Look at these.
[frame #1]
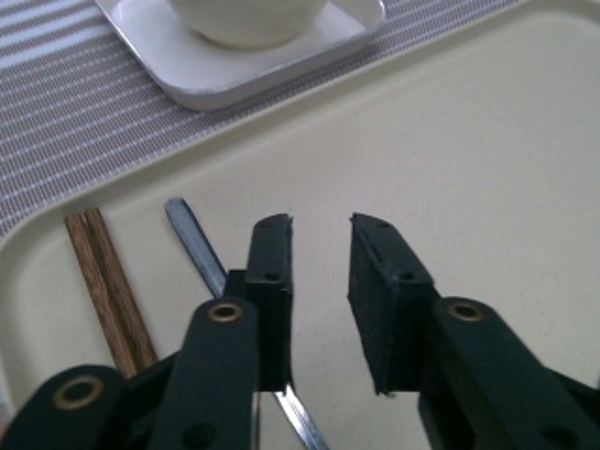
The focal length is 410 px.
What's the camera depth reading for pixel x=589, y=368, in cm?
approximately 15.2 cm
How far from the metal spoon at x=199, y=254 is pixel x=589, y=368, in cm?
approximately 15.2 cm
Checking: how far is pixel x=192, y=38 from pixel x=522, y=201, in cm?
approximately 20.9 cm
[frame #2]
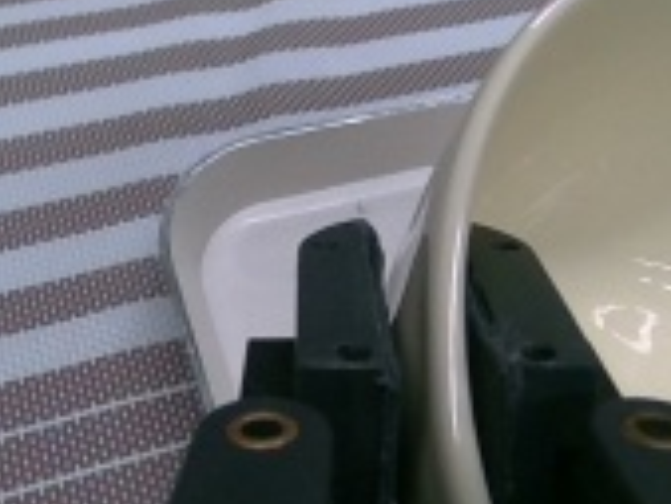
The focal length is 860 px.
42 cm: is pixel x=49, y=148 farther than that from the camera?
no
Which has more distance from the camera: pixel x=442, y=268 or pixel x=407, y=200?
pixel x=407, y=200
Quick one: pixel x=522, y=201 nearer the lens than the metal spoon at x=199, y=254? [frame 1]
no
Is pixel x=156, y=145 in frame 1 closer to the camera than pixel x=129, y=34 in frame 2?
yes
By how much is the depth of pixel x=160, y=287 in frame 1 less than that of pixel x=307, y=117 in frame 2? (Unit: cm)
8.1 cm
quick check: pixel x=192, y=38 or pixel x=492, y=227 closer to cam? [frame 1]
pixel x=492, y=227
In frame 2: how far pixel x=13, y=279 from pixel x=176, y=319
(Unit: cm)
approximately 3.9 cm
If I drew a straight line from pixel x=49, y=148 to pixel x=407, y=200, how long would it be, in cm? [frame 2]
approximately 9.4 cm
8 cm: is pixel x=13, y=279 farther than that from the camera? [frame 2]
yes
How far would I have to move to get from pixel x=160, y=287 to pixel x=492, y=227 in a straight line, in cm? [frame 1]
approximately 14.4 cm
